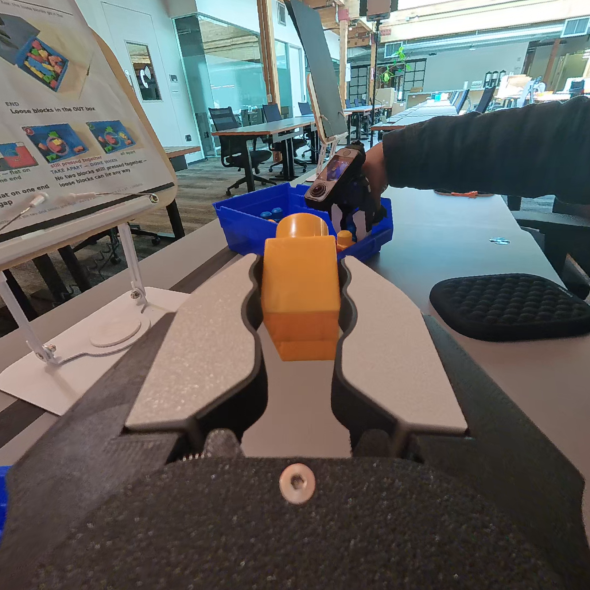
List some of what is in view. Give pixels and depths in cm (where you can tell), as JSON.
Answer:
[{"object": "grey table", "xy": [536, 398], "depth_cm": 28.8}, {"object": "blue bin", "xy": [252, 215]}, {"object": "orange block", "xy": [300, 294], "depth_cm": 11.6}]

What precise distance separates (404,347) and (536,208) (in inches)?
131.87

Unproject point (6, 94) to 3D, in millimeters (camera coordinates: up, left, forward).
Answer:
(196, 280, 284)

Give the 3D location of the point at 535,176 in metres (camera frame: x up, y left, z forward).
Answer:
(0.166, -0.334, 0.389)

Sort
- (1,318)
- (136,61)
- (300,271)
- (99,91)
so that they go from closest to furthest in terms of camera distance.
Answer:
(300,271) → (99,91) → (1,318) → (136,61)

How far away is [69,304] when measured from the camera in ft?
1.649

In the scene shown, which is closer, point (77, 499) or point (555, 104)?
point (77, 499)

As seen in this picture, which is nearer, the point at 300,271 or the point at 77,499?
the point at 77,499

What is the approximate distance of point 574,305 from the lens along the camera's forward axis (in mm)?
368

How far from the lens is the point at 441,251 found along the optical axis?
565 mm

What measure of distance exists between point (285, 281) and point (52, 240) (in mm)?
301

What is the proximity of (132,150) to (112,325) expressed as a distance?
0.239 metres

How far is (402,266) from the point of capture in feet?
1.730

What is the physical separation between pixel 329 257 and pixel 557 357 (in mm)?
357

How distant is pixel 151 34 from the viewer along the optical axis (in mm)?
4812

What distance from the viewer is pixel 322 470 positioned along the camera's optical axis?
5.2 cm

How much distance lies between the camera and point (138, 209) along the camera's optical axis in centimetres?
37.2

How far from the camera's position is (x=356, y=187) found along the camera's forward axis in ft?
1.537
